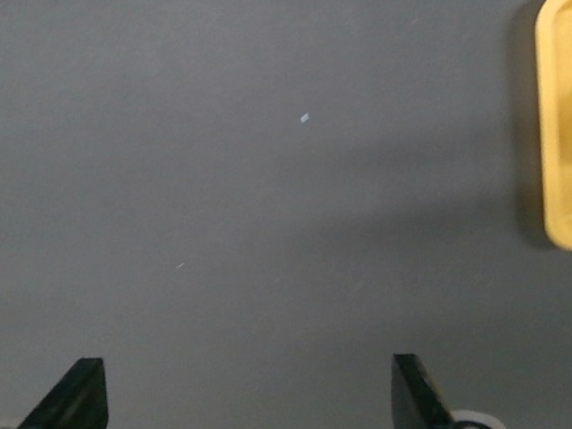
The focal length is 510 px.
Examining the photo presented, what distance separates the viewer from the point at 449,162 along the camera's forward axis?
53.7 centimetres

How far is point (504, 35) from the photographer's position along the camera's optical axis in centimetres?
49.4

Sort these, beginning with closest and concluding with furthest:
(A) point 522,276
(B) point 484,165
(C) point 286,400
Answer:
(B) point 484,165
(A) point 522,276
(C) point 286,400

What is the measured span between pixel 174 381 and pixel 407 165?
385 millimetres

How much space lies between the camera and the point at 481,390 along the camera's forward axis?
24.53 inches

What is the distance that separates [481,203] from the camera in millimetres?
549

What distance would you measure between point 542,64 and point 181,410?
56.8 cm

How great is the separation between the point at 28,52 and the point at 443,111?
0.43 m

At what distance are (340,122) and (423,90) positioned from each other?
0.292 feet

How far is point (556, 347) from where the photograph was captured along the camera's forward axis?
60.1 centimetres

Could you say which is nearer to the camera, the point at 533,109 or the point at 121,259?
the point at 533,109

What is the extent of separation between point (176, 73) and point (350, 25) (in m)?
0.18

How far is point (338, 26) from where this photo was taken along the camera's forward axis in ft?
1.63

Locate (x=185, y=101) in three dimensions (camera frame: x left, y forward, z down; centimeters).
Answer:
(10.5, 52.6, -11.8)

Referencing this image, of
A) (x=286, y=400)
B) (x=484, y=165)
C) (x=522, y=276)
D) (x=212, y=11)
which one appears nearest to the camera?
(x=212, y=11)

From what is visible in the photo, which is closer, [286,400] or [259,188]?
[259,188]

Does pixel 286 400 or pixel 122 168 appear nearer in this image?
pixel 122 168

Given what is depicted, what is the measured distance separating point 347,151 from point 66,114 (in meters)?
0.30

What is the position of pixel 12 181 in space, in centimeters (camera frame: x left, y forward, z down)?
(30.5, 56.0, -3.7)

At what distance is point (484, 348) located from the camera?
0.60 m

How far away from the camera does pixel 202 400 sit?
2.107ft

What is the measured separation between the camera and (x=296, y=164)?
54.3cm

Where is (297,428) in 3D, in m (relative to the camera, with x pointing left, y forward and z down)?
(-0.015, 0.650, 0.271)
